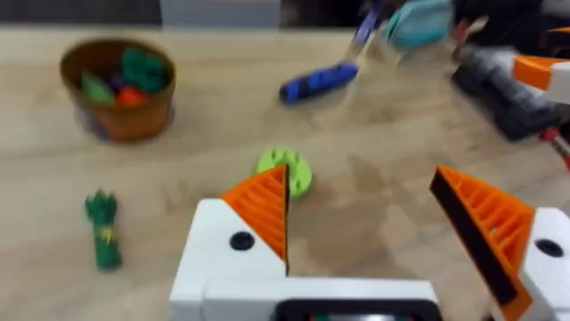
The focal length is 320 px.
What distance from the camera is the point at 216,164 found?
502 mm

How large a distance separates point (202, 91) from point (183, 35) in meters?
0.166

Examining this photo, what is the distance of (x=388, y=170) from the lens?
60.1 cm

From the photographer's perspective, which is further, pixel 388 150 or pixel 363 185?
pixel 388 150

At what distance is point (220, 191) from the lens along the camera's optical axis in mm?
477

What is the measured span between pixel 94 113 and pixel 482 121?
81.5 cm

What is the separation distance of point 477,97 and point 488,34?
18.9 centimetres

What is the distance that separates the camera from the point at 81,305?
351 mm

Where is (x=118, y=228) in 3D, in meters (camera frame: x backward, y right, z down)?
(-0.405, -0.206, 0.081)

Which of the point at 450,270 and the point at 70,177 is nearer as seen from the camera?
the point at 70,177

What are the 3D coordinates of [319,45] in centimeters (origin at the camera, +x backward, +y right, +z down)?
(-78.2, 8.9, -28.3)

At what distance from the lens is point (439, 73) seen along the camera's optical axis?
0.866m

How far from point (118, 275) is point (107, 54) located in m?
0.309

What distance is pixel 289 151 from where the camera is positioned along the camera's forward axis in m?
0.533

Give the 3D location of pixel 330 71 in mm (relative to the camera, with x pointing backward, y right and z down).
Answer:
(-655, 98, -185)

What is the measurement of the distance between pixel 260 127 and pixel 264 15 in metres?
1.255

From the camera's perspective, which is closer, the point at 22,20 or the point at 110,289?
the point at 110,289

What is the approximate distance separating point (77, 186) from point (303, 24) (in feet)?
7.511

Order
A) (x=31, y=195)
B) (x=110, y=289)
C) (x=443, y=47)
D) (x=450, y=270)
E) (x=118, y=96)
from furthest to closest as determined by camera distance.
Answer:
1. (x=443, y=47)
2. (x=450, y=270)
3. (x=118, y=96)
4. (x=31, y=195)
5. (x=110, y=289)

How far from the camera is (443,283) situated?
1.640ft

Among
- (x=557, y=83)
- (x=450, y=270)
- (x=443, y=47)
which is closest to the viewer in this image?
(x=557, y=83)

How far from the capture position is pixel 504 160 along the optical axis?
2.368ft

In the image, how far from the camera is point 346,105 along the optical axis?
67.6cm
